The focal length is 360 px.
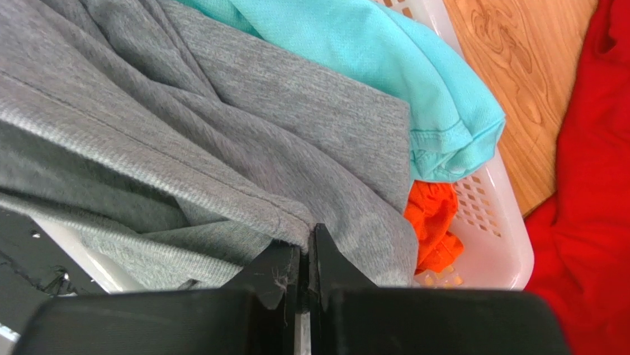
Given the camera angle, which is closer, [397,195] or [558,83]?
[397,195]

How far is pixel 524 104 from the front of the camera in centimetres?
34.6

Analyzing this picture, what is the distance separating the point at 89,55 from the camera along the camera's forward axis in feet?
0.455

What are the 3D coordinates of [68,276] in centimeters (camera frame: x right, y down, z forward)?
(-23.4, 9.4, 33.3)

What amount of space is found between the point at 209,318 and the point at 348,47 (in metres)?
0.201

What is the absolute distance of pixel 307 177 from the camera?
0.182 metres

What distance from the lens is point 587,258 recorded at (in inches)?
14.90

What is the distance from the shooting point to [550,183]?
38.0cm

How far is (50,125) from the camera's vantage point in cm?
9.5

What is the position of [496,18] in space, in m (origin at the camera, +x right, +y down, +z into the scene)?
(0.158, -0.138, 0.316)

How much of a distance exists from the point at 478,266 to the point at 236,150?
239 millimetres

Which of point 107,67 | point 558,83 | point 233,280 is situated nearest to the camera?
point 233,280

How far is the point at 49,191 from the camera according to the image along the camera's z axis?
0.157 m

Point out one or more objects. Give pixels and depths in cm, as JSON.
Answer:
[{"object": "white laundry basket", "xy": [498, 237], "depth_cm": 28.0}, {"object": "orange cloth", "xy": [431, 224], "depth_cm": 30.7}, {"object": "teal garment", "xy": [360, 44], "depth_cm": 20.9}, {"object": "t-shirt", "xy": [208, 136], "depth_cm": 15.5}]

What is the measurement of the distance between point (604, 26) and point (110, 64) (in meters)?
0.388

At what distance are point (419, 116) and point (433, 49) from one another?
0.122ft

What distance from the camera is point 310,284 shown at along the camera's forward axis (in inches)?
3.36
